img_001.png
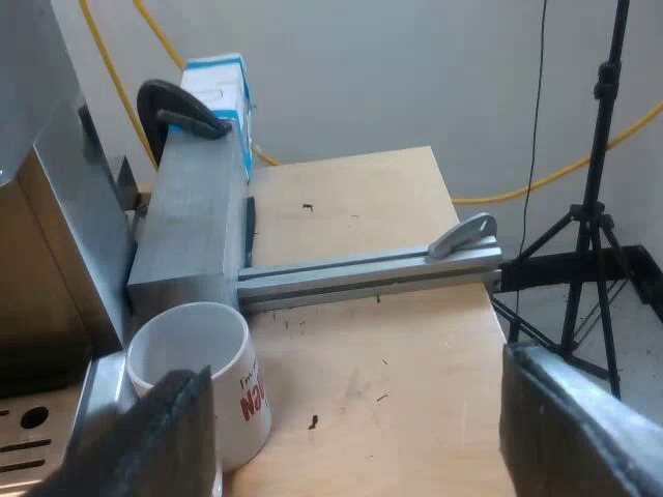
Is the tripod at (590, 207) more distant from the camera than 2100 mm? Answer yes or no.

No.

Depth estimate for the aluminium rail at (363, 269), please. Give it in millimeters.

561 mm.

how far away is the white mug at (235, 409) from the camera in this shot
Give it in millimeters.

418 mm.

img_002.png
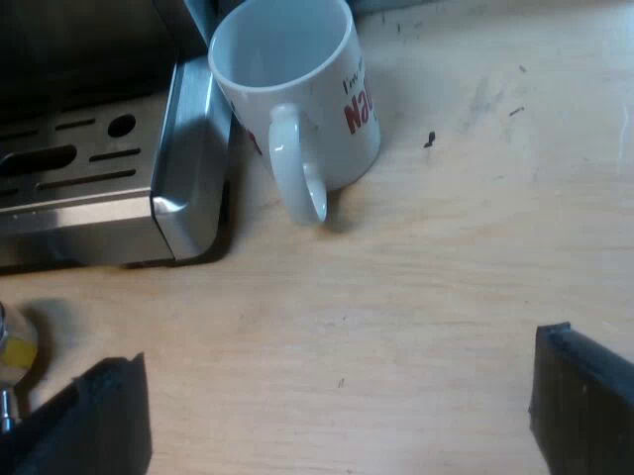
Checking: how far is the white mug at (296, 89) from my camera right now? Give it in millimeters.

307 mm.

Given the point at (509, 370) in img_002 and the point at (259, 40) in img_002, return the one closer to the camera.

The point at (509, 370) in img_002.

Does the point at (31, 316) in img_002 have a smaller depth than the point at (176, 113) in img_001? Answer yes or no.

Yes.

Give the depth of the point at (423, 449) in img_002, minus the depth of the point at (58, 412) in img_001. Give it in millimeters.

-145 mm.

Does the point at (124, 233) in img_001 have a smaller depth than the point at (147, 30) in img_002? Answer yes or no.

No.

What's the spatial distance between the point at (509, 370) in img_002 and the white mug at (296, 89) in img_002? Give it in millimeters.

176 mm.

